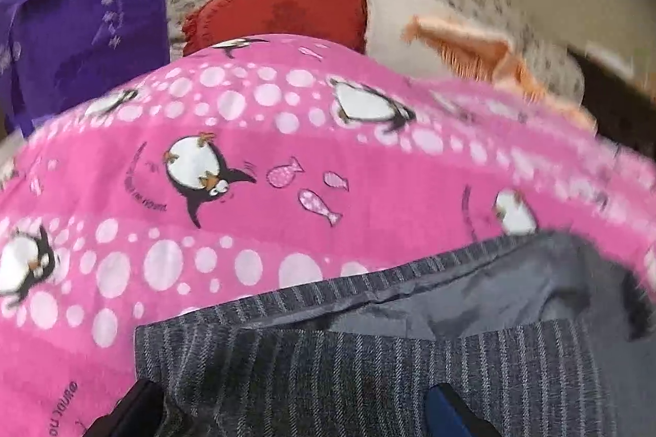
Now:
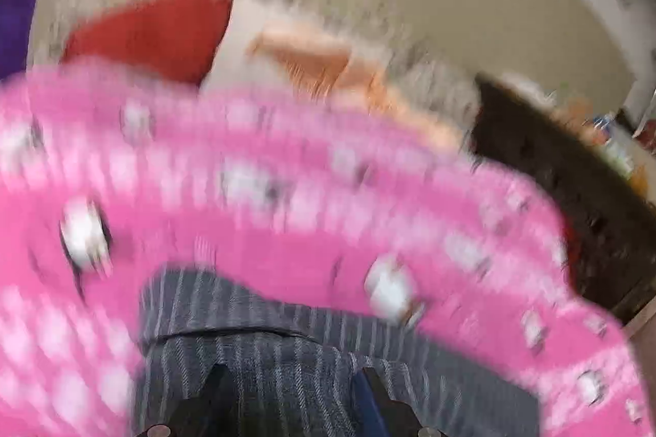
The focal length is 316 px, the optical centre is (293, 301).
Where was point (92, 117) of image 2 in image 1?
[407, 93]
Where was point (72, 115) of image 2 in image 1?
[388, 86]
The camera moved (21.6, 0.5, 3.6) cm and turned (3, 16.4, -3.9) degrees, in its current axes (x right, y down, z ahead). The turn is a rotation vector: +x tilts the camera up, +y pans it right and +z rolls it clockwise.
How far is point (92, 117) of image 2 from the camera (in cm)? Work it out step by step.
In image 1: (407, 93)
Lens distortion: too large to triangulate
Estimated depth ≈ 19.8 cm
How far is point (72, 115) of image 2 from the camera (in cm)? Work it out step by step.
In image 1: (388, 86)
Lens distortion: too large to triangulate
Estimated depth ≈ 18.6 cm
